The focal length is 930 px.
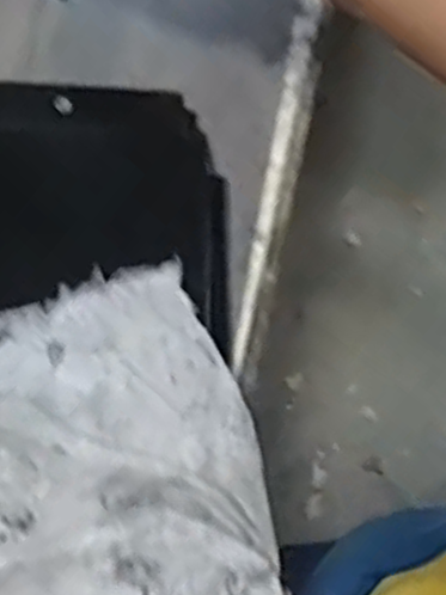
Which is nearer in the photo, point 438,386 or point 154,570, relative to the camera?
point 154,570

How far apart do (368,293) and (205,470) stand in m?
1.029

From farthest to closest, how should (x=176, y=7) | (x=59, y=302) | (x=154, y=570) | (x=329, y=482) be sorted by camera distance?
(x=329, y=482) → (x=176, y=7) → (x=59, y=302) → (x=154, y=570)

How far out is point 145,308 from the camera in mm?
406

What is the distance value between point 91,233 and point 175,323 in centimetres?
5.7

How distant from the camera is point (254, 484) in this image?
38.4 cm

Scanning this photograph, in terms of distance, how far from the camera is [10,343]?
39.2cm

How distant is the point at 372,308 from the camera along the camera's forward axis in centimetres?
136.4

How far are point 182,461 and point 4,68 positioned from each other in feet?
0.923

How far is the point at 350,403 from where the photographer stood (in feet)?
4.390

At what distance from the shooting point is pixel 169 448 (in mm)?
382

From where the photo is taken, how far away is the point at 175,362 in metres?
0.399

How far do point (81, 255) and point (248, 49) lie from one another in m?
0.209

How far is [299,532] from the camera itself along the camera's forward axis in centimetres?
127.2

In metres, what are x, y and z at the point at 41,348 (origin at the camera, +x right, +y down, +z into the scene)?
(-0.078, 0.022, 0.394)

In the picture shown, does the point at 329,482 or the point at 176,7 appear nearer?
the point at 176,7

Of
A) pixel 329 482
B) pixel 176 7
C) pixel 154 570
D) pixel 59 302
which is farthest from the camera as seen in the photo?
pixel 329 482

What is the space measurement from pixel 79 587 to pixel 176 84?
30.6cm

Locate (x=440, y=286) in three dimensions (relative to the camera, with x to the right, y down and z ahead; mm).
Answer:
(325, -15, 1450)

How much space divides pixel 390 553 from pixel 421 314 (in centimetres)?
92.3

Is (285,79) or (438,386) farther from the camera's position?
(438,386)

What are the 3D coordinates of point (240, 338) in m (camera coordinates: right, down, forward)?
(0.009, 0.023, 0.506)

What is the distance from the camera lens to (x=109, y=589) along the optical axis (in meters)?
0.361
